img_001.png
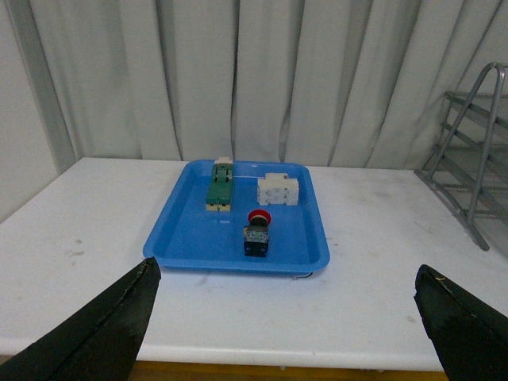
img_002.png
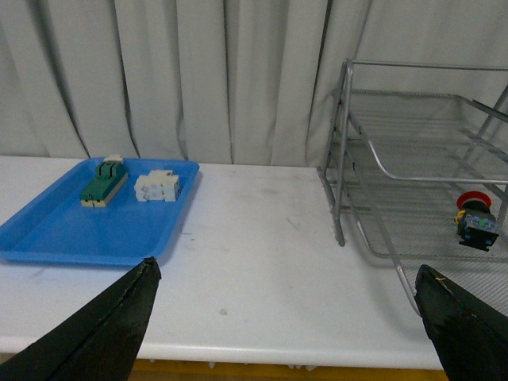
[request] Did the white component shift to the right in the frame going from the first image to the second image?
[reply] no
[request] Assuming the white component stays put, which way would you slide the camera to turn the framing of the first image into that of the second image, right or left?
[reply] right
